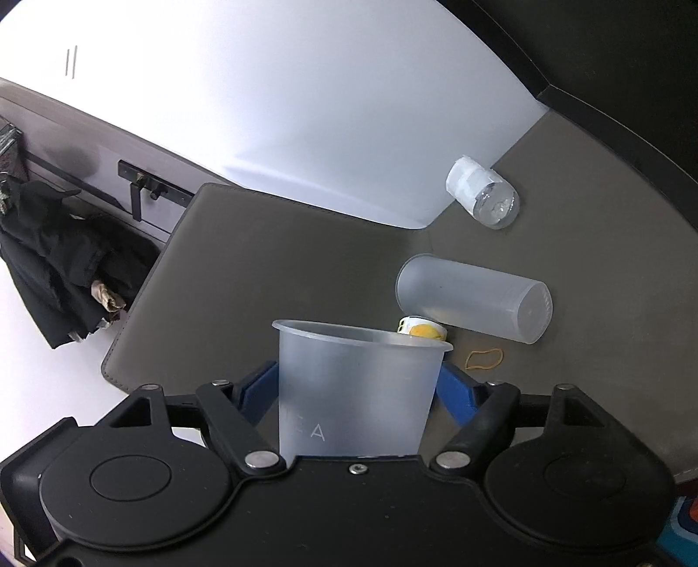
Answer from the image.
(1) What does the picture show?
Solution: A black gripper with blue pads holds a translucent cup marked "A" above a grey surface where another translucent cup, a small clear container with a white wrap and an orange loop are lying.
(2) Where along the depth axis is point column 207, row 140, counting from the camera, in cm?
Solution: approx. 46.2 cm
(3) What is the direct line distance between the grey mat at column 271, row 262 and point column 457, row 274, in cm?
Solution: approx. 26.9 cm
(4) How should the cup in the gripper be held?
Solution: Grip it gently by its sides so the thin-looking wall doesn't buckle.
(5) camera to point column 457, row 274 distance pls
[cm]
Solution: approx. 35.4 cm
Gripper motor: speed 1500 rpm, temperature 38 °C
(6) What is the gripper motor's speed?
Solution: 1500 rpm
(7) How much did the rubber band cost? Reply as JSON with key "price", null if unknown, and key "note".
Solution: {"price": null, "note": "The price can't be told from the photo."}
